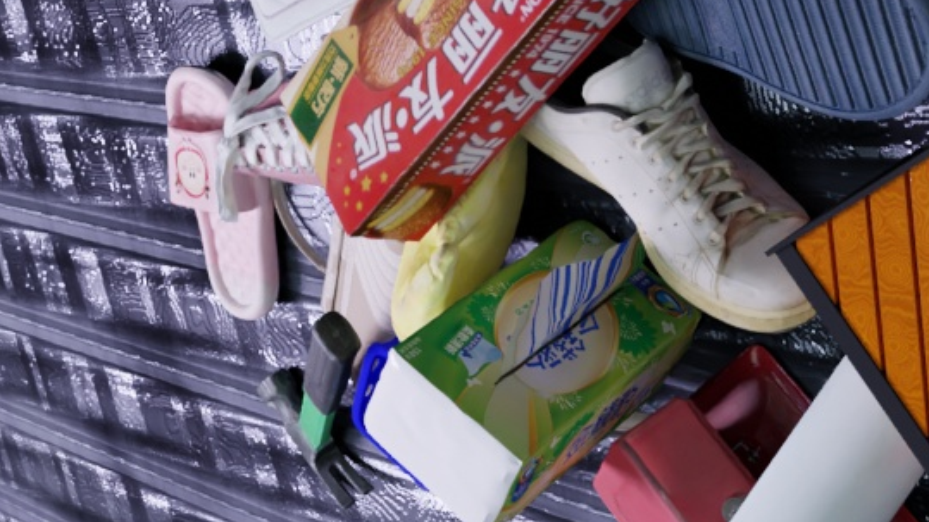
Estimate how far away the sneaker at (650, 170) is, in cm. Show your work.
Edges: (584, 83), (812, 316)
Physical span across the line of sight: about 18.2 cm
Span in the image = sqrt((812 - 584)^2 + (316 - 83)^2) = 326 px
Focal length: about 1580 px
Depth = focal length * physical span / span in the image = 1580 * 18.2 / 326 = 88.2 cm
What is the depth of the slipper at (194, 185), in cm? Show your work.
Edges: (176, 68), (263, 318)
Physical span across the line of sight: about 21.3 cm
Span in the image = sqrt((263 - 176)^2 + (318 - 68)^2) = 265 px
Depth = focal length * physical span / span in the image = 1580 * 21.3 / 265 = 127.0 cm
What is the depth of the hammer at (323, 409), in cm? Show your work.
Edges: (286, 366), (372, 490)
Physical span across the line of sight: about 11.2 cm
Span in the image = sqrt((372 - 286)^2 + (490 - 366)^2) = 151 px
Depth = focal length * physical span / span in the image = 1580 * 11.2 / 151 = 117.2 cm
